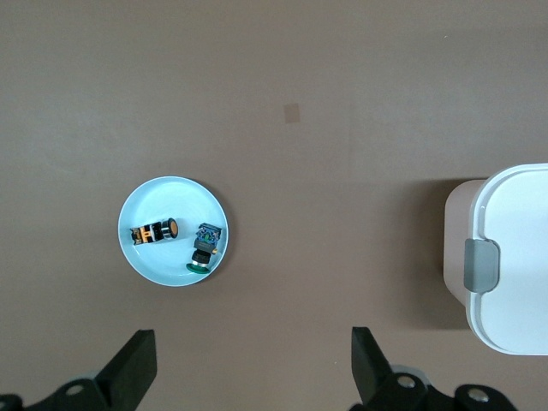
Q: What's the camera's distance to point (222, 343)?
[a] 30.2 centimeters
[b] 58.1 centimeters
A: [b]
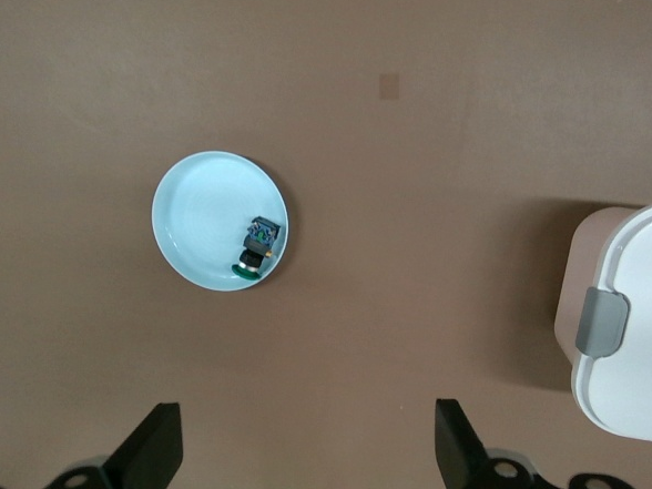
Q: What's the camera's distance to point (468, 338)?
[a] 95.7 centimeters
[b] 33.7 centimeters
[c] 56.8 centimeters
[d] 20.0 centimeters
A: [c]
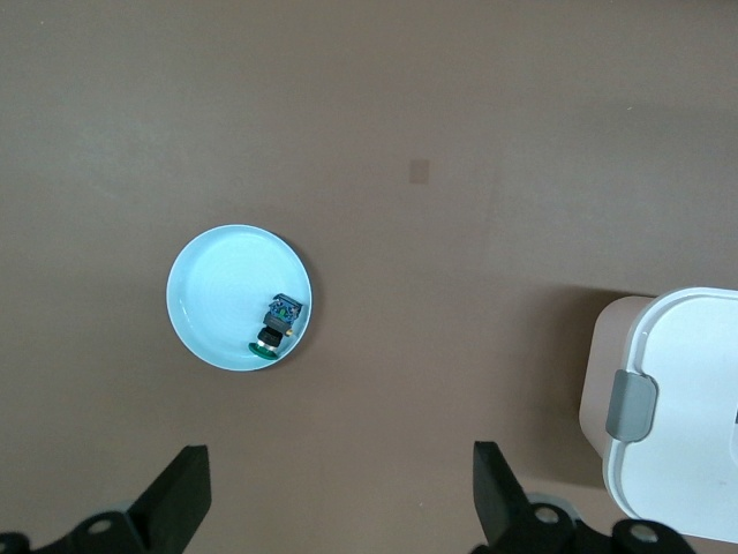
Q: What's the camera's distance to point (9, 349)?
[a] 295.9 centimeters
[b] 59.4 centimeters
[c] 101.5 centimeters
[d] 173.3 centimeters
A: [b]
